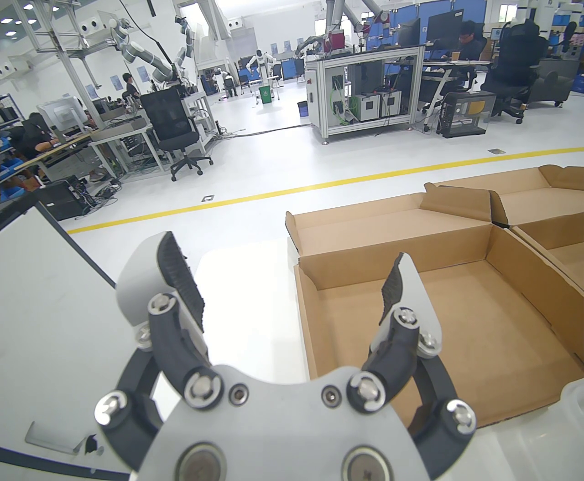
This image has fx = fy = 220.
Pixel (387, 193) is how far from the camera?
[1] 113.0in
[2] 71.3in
[2]
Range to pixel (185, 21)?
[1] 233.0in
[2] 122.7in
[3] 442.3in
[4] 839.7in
[2]
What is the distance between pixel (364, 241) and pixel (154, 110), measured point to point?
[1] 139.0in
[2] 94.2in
[1]
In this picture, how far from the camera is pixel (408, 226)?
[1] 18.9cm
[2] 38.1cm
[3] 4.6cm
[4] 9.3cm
[2]
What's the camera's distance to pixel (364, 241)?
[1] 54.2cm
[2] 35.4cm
[2]
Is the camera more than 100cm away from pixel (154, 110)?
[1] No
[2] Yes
[2]
